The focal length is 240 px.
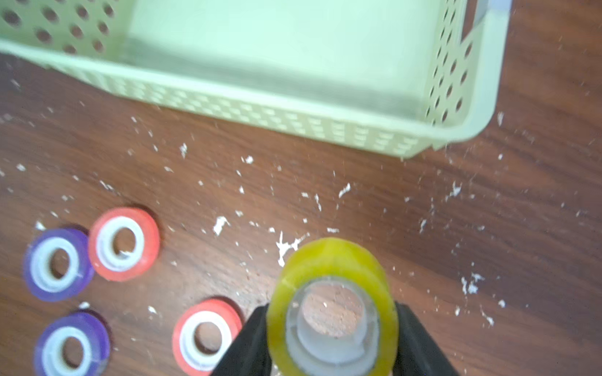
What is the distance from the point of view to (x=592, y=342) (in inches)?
6.40

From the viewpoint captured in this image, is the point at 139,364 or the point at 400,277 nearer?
the point at 400,277

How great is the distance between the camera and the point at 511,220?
17.8 cm

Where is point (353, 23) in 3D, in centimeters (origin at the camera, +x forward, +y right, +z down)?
(20.7, 4.6, -13.4)

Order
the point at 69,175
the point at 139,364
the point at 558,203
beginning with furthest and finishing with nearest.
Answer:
1. the point at 69,175
2. the point at 139,364
3. the point at 558,203

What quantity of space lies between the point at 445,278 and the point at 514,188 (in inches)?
3.41

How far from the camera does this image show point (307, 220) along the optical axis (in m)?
0.199

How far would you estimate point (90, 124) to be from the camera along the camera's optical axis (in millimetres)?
233

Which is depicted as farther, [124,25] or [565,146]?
[124,25]

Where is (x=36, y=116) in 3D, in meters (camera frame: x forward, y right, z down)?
(0.241, -0.236, -0.061)

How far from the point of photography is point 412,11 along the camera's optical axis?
0.202 meters

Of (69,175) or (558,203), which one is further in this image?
(69,175)

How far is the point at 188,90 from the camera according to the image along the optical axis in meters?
0.137

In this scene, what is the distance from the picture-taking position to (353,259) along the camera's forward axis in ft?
0.282

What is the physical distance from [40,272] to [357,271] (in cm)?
26.9

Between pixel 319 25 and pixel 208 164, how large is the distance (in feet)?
0.486

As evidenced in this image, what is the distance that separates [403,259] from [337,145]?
0.326 feet

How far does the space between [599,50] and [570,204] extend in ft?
0.414

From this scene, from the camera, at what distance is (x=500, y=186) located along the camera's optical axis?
0.594ft

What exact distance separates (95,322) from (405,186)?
266 mm

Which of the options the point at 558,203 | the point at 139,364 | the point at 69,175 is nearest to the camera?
the point at 558,203

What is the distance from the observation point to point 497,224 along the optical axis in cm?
17.9

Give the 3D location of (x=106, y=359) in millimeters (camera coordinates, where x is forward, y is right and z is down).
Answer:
(207, -150, 124)
